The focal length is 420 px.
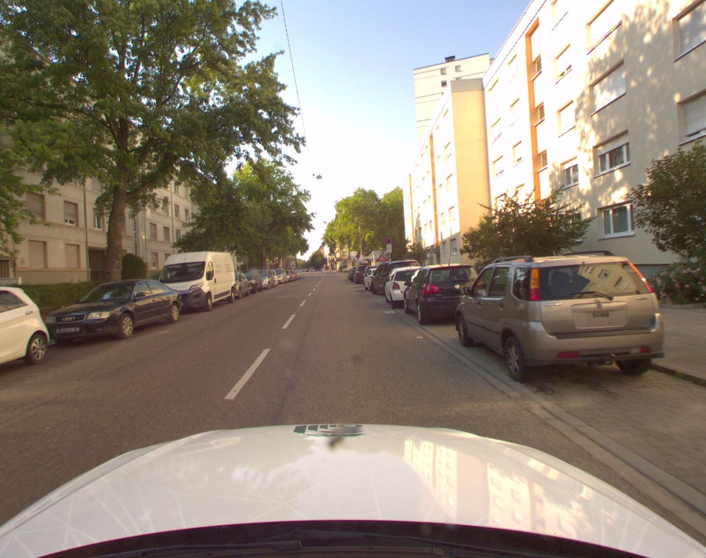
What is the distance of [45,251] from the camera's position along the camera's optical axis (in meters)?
25.4

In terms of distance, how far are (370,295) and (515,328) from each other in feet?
55.5

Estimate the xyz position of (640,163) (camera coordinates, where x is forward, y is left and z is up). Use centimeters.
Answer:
(1656, -1075, 432)

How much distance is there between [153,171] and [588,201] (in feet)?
69.0

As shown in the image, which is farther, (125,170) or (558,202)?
(125,170)

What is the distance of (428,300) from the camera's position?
10354 millimetres

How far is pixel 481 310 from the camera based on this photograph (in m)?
6.41

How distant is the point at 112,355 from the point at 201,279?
877 cm

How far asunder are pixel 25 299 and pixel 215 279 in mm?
9955

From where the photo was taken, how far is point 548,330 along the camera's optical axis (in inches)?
201

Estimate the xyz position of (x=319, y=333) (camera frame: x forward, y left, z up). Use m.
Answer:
(9.55, 0.81, -1.21)

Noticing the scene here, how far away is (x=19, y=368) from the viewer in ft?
22.2

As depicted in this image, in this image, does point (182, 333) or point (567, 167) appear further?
point (567, 167)

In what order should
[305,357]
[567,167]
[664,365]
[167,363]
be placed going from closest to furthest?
[664,365] < [167,363] < [305,357] < [567,167]

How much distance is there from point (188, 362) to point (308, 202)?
59371mm

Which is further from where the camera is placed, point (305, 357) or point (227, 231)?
point (227, 231)

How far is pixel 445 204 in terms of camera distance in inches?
1540

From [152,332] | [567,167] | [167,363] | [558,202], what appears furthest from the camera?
[567,167]

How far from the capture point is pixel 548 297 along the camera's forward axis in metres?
5.11

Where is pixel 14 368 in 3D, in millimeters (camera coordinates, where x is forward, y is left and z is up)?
(6719, 5744, -1495)

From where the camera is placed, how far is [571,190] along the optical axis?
21664 millimetres

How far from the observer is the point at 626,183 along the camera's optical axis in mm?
17419

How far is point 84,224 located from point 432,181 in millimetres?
32818
